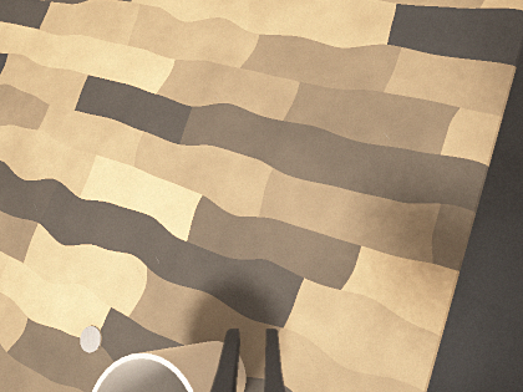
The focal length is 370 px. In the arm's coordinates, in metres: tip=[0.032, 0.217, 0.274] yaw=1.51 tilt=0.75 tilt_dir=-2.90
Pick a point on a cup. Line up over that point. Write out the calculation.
Cup: pixel (158, 385)
Spot straight below the gripper: (328, 293)
Offset right in the picture ≈ -0.129 m
Offset up in the picture ≈ -0.068 m
Picture right, in the arm's axes = (cos(yaw), sin(yaw)) = (cos(1.51), sin(1.51)) = (0.061, 0.998)
Picture up, in the arm's axes = (-sin(yaw), cos(yaw)) = (-0.998, 0.061)
Move = offset right × picture right + offset up × picture up = -0.129 × (0.061, 0.998) + (-0.068) × (-0.998, 0.061) = (0.060, -0.133) m
Goal = tip + move = (0.032, 0.217) + (0.060, -0.133) = (0.092, 0.084) m
Distance to move = √(0.060² + (-0.133)²) = 0.146 m
Lined up already (within 0.02 m)? 0.146 ≥ 0.02, so no
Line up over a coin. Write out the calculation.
Coin: pixel (91, 339)
Spot straight below the gripper: (328, 293)
Offset right in the picture ≈ -0.230 m
Offset up in the picture ≈ -0.047 m
Picture right, in the arm's axes = (cos(yaw), sin(yaw)) = (cos(1.51), sin(1.51)) = (0.061, 0.998)
Picture up, in the arm's axes = (-sin(yaw), cos(yaw)) = (-0.998, 0.061)
Move = offset right × picture right + offset up × picture up = -0.230 × (0.061, 0.998) + (-0.047) × (-0.998, 0.061) = (0.033, -0.232) m
Goal = tip + move = (0.032, 0.217) + (0.033, -0.232) = (0.065, -0.015) m
Distance to move = √(0.033² + (-0.232)²) = 0.234 m
Lined up already (within 0.02 m)? 0.234 ≥ 0.02, so no
